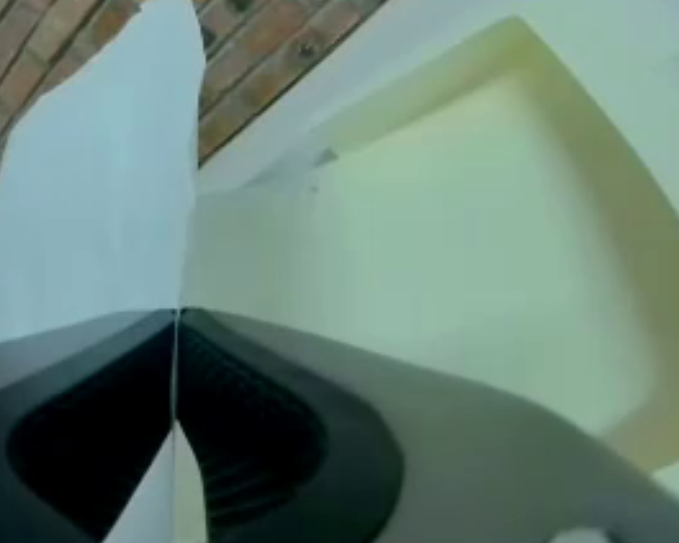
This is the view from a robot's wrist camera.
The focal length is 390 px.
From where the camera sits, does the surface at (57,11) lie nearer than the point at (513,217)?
no

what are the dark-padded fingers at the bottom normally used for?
they're used for gripping and holding things.

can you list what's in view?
gripper fingers, a thin white piece, a pale recessed surface, brick-patterned area

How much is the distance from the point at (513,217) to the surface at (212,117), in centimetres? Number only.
46.9

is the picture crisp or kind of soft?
soft and a bit blurry

